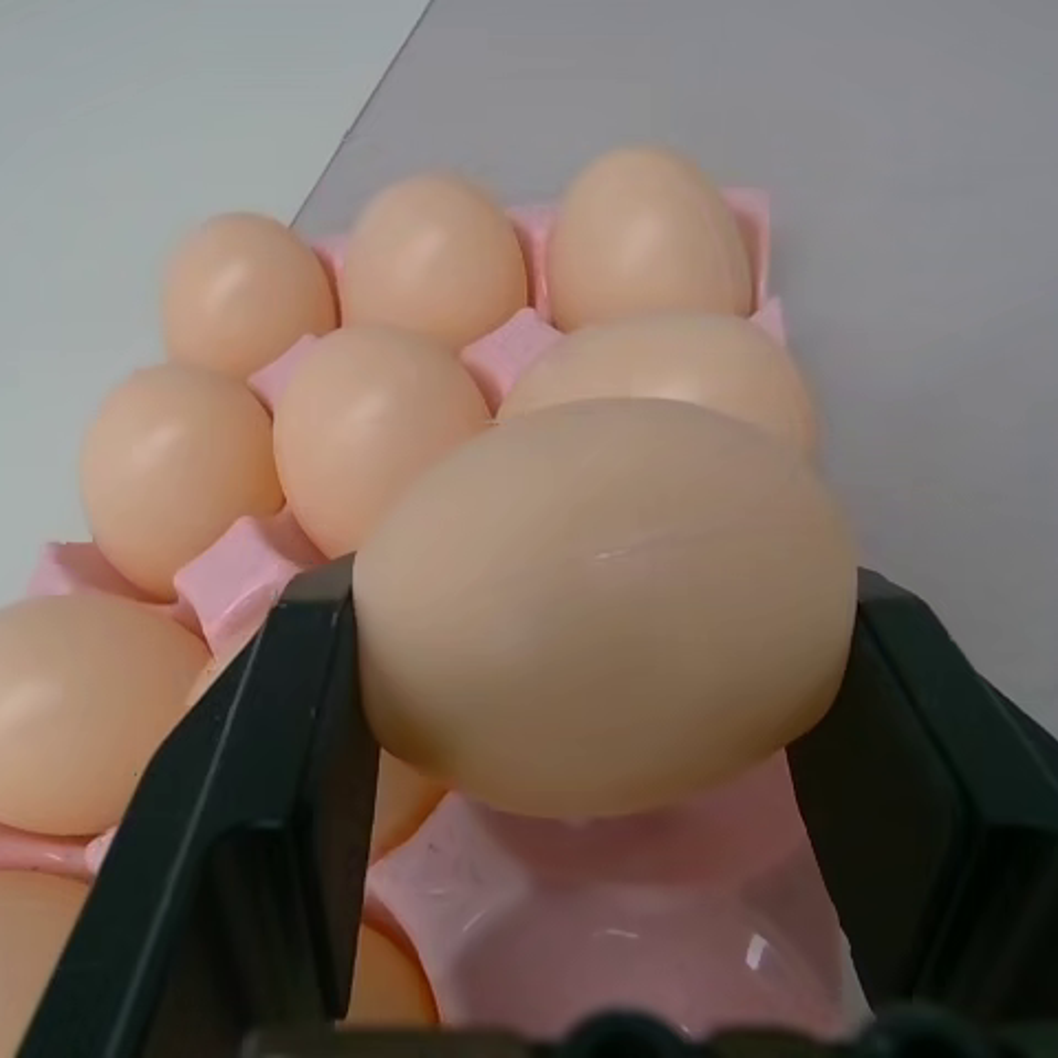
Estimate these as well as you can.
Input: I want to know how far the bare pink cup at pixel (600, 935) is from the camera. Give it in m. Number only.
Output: 0.108
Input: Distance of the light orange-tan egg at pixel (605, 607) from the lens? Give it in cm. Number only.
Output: 7.1
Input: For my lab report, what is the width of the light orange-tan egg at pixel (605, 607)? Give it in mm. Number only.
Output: 44
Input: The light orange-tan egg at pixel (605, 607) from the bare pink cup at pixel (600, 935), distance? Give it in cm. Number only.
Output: 5.8
